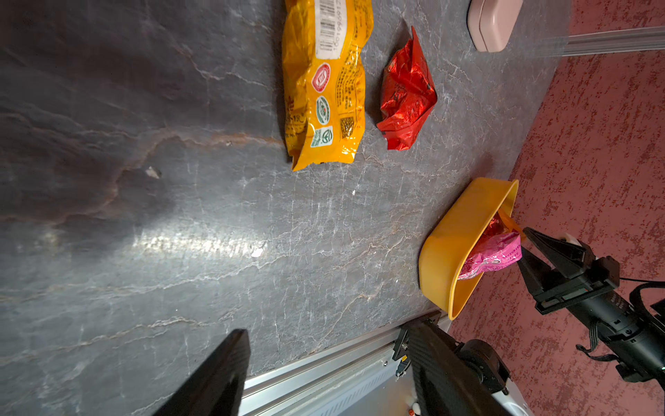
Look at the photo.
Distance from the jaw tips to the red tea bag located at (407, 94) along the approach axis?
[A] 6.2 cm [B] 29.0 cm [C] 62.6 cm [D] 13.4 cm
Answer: D
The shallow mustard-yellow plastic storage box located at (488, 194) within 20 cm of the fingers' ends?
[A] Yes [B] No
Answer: B
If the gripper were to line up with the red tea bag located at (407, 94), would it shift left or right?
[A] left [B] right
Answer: B
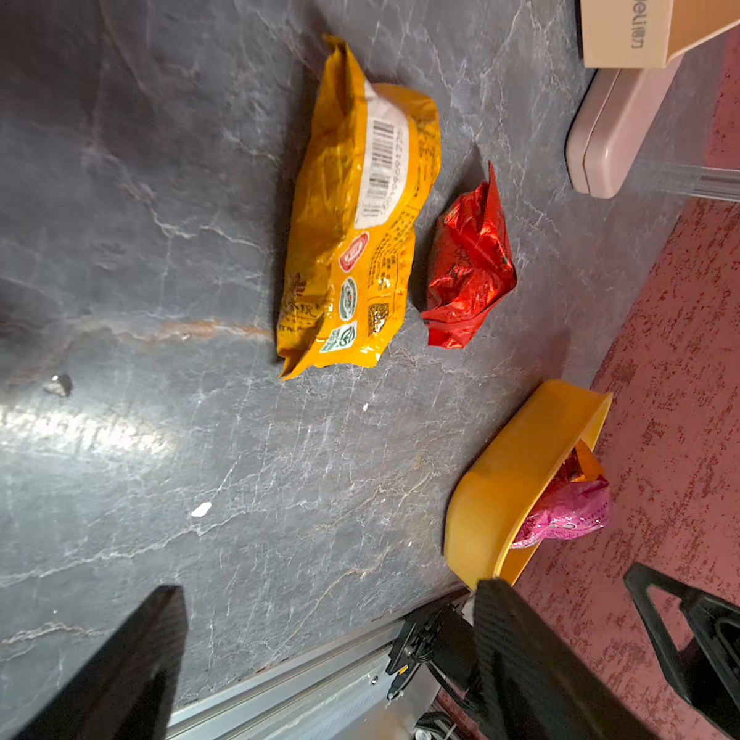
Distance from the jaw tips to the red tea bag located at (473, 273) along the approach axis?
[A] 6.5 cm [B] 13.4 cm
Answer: B
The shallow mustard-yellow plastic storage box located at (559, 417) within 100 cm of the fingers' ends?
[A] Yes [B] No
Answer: A
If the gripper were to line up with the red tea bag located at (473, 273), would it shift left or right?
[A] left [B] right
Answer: B
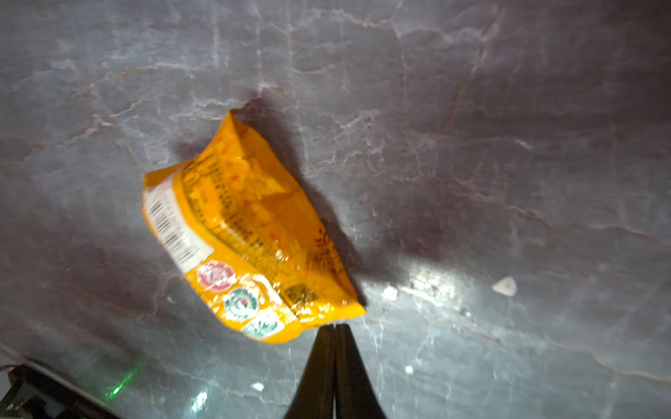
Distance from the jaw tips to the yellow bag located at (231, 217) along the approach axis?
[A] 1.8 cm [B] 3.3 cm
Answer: A
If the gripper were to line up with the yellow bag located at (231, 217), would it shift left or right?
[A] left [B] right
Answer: A
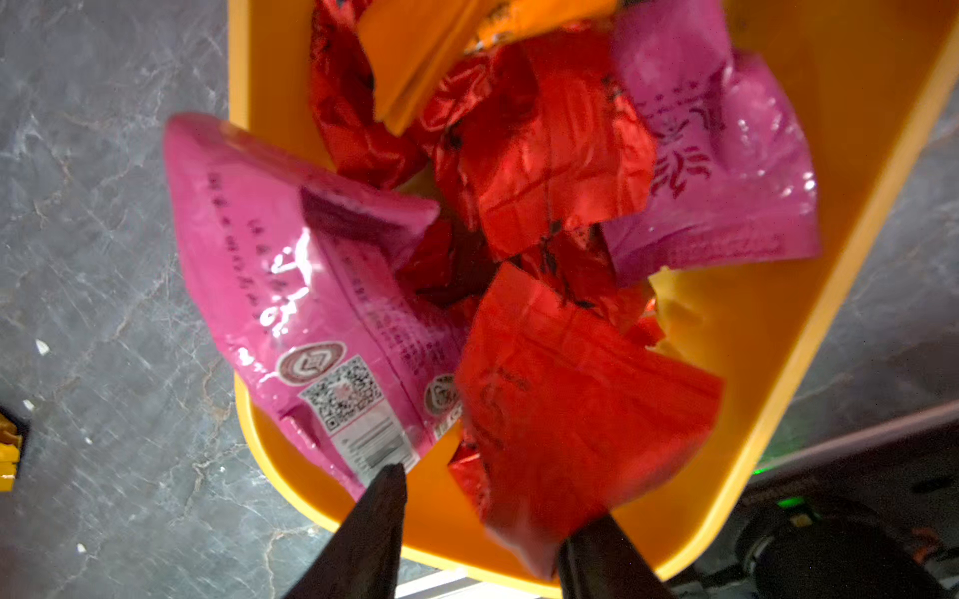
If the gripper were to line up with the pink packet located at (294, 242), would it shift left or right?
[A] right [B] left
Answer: B
